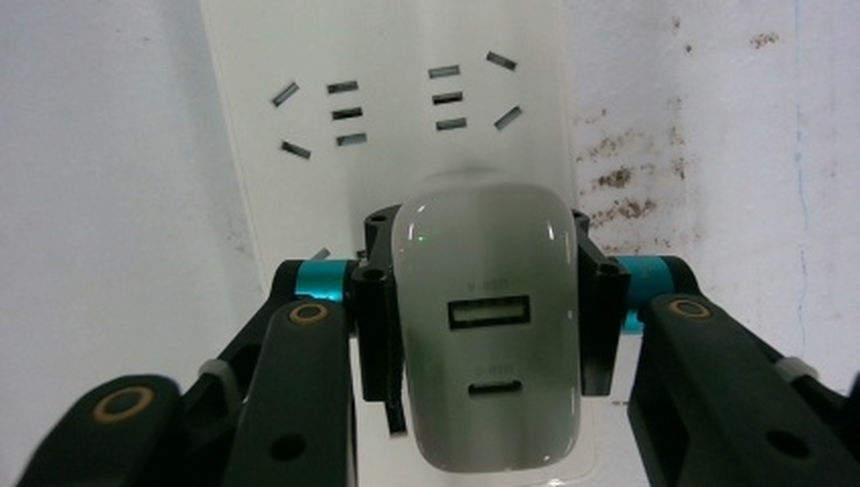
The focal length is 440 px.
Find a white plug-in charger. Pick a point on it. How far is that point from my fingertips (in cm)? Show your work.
Where the fingertips would meet: at (464, 268), depth ≈ 11.2 cm
White plug-in charger: at (485, 236), depth ≈ 7.7 cm
Ahead = object depth - fingertip depth = 7.7 - 11.2 = -3.5 cm
Right of the fingertips ≈ 0.1 cm
Down from the fingertips ≈ -0.8 cm
Straight-line distance = sqrt(ahead^2 + right^2 + down^2) = sqrt((-3.5)^2 + 0.1^2 + (-0.8)^2) = 3.6 cm
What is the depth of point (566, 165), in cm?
11.2
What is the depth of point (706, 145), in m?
0.139
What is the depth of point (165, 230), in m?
0.142
